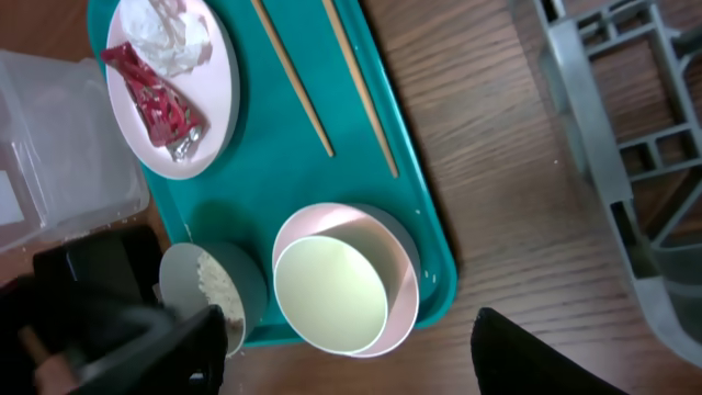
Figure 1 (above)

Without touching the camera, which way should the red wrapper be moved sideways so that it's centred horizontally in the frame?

right

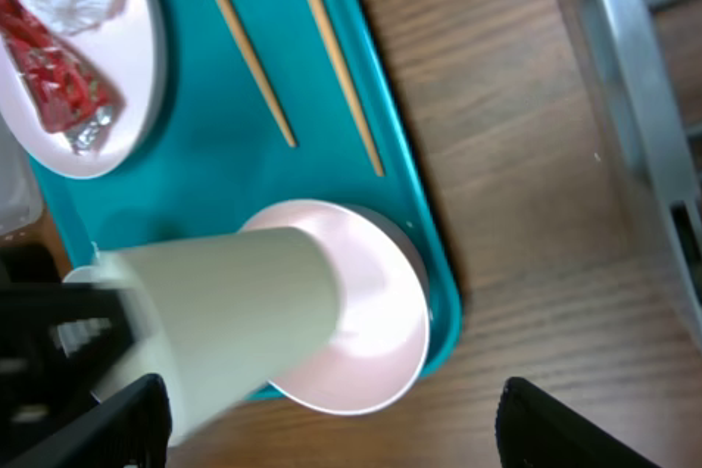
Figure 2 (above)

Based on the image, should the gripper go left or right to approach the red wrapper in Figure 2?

left

